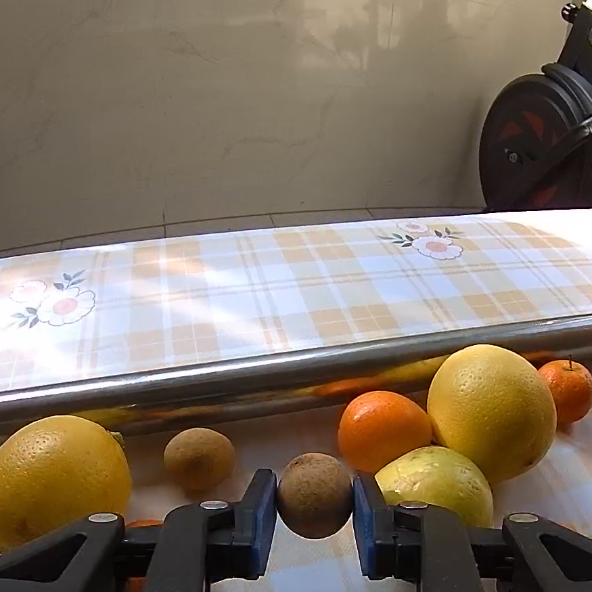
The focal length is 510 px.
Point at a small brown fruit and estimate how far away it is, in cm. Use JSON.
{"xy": [314, 494], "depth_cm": 13.4}
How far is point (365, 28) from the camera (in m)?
1.098
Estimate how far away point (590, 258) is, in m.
0.391
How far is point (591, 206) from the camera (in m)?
0.963
